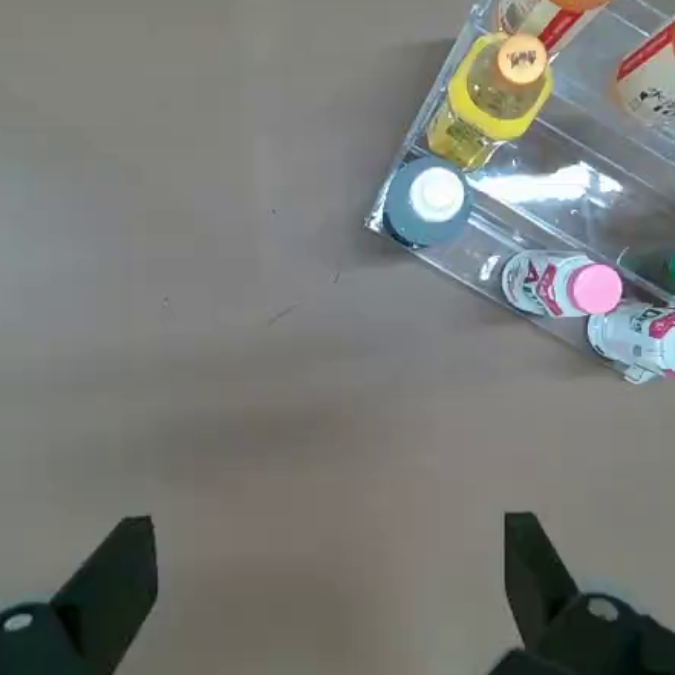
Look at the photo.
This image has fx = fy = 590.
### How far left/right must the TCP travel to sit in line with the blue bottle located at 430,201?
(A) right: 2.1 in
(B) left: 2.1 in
(A) right: 2.1 in

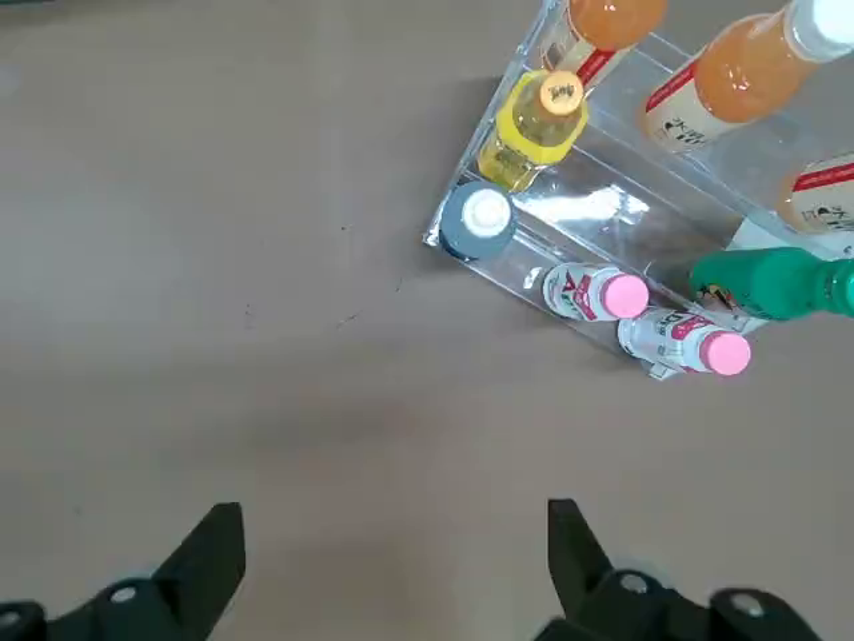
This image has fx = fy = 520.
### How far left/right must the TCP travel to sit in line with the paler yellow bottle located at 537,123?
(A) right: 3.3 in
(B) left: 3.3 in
(A) right: 3.3 in

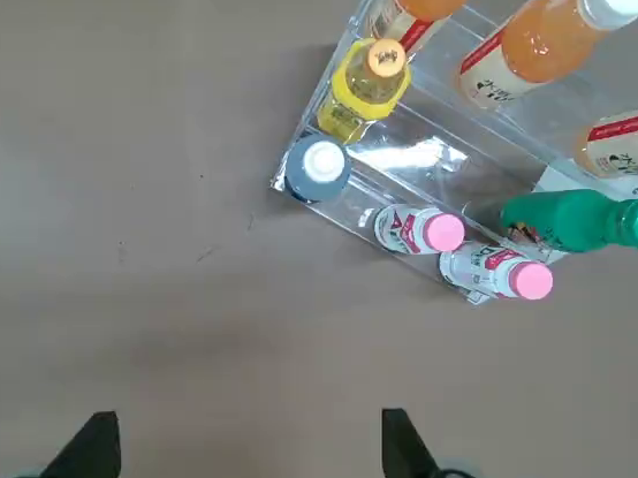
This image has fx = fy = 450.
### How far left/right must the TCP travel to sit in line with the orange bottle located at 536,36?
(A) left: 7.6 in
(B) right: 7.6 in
(B) right: 7.6 in

